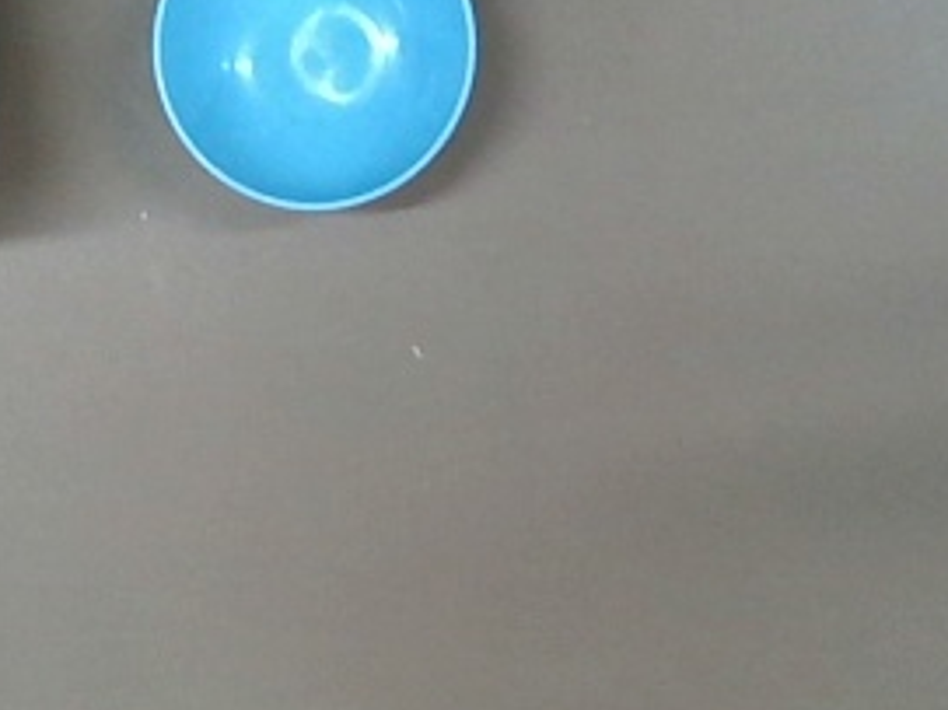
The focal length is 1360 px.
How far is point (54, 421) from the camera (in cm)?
63.3
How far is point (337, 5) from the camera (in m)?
0.597
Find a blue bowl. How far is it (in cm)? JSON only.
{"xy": [316, 15], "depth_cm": 59.9}
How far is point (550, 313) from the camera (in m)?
0.620
